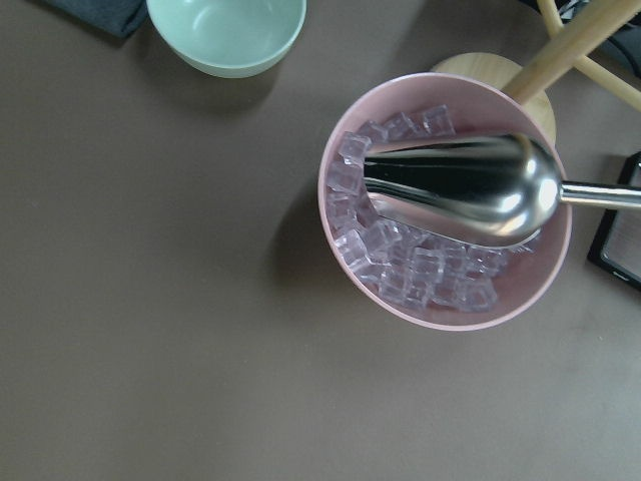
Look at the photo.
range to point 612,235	0.461m
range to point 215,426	0.388m
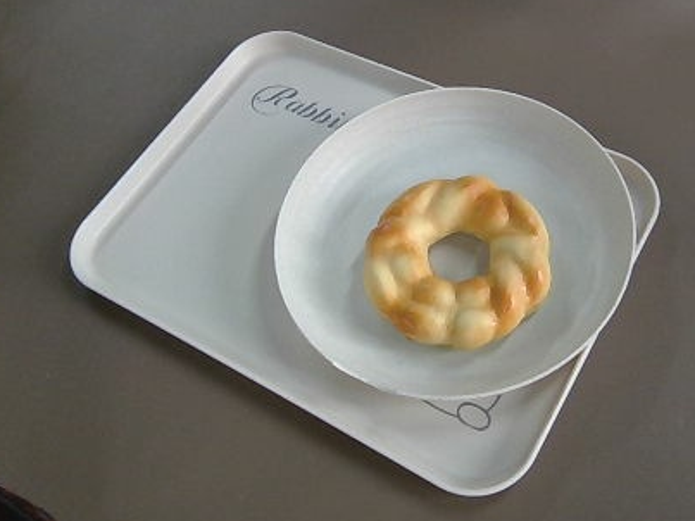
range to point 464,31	0.544m
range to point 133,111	0.565m
